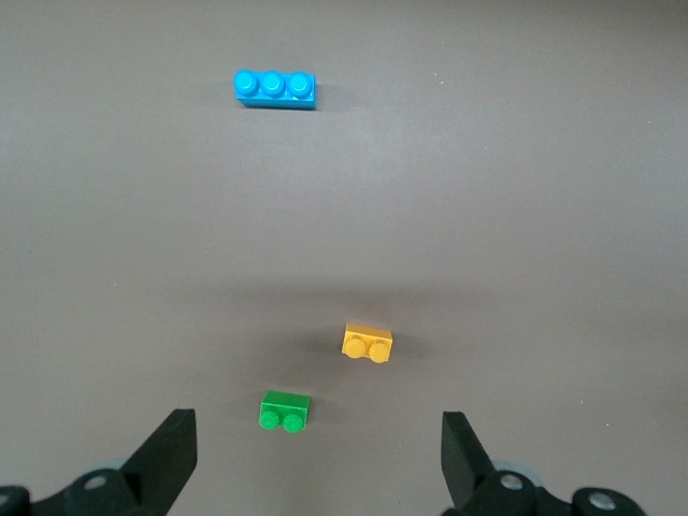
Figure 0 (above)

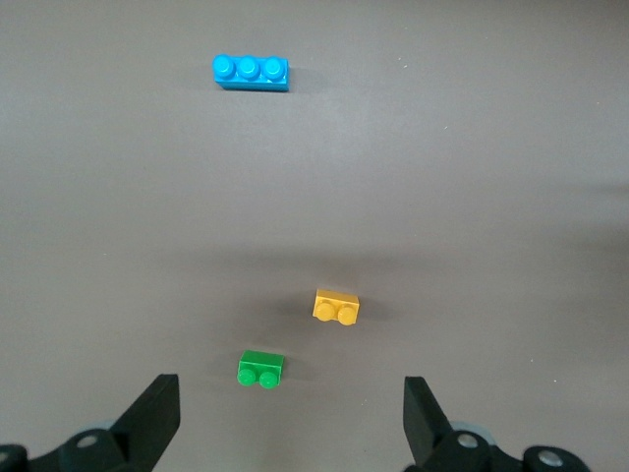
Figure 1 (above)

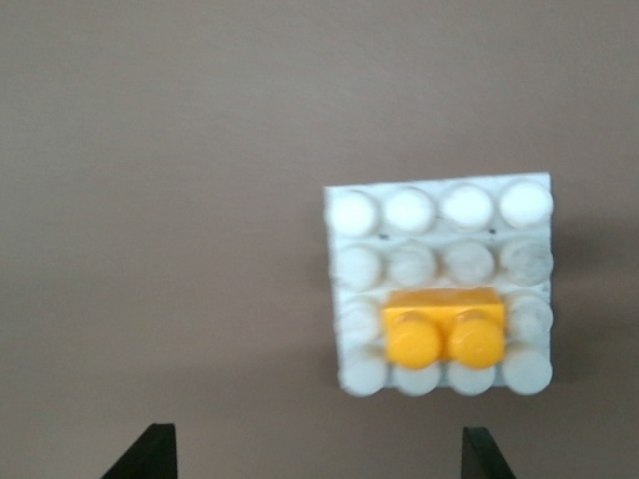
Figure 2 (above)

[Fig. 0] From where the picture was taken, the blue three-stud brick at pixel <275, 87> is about 48.5 cm away.
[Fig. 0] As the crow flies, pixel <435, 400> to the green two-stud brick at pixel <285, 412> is 21.3 cm.
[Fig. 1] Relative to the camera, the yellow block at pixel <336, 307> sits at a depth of 53.9 cm.
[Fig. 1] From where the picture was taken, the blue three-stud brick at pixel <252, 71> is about 47.8 cm away.
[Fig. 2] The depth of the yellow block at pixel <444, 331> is 24.7 cm.
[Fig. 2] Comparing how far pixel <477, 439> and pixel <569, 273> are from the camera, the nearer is pixel <477, 439>.
